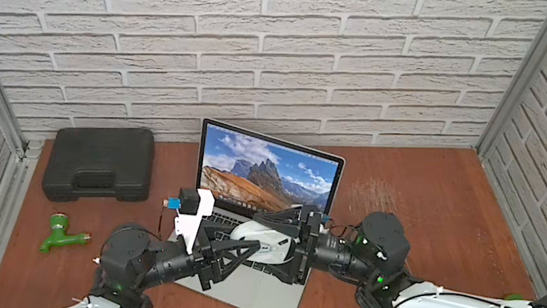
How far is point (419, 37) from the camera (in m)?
1.03
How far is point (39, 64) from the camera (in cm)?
108.4
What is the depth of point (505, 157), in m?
1.19
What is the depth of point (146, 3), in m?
0.97
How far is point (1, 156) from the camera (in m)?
1.20
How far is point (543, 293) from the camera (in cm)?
103.4
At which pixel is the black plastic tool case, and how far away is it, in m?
(82, 158), 1.131 m
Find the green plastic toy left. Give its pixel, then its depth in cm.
(60, 235), 104.3 cm
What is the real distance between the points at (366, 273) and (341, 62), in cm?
55.0
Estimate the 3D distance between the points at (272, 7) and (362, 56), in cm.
23.9
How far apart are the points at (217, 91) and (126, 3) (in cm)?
28.3
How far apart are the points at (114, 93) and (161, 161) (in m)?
0.20
